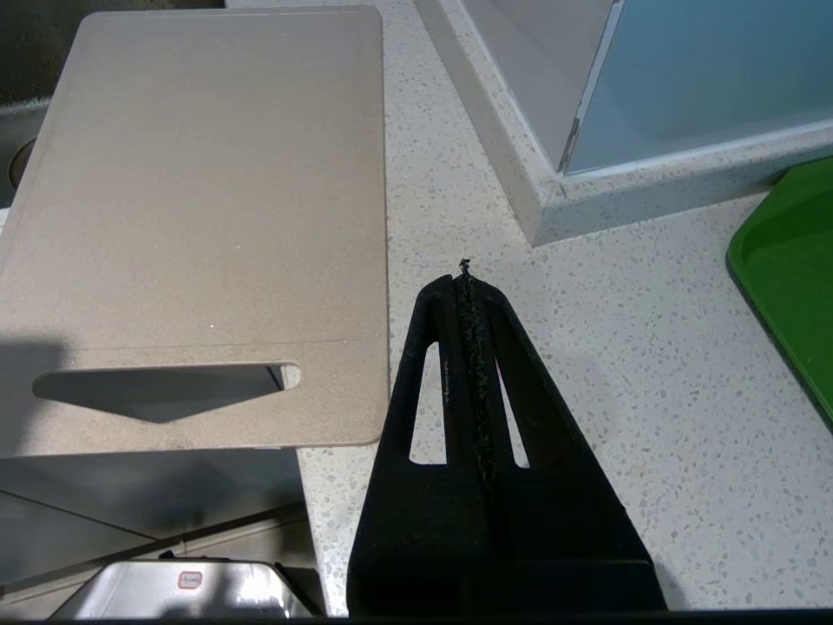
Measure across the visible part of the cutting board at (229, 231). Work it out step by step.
Physical size: about 25.5 cm
Endpoints: (2, 236), (385, 228)
Apparent size = sqrt((385 - 2)^2 + (236 - 228)^2) = 383 px
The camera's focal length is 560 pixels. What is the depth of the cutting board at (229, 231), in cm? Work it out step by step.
Distance = focal length * physical size / apparent size = 560 * 25.5 / 383 = 37.3 cm
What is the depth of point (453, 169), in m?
0.394
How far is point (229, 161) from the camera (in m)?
0.397
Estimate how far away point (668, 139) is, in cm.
32.6
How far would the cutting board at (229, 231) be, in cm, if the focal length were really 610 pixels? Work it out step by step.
Distance = focal length * physical size / apparent size = 610 * 25.5 / 383 = 40.6 cm
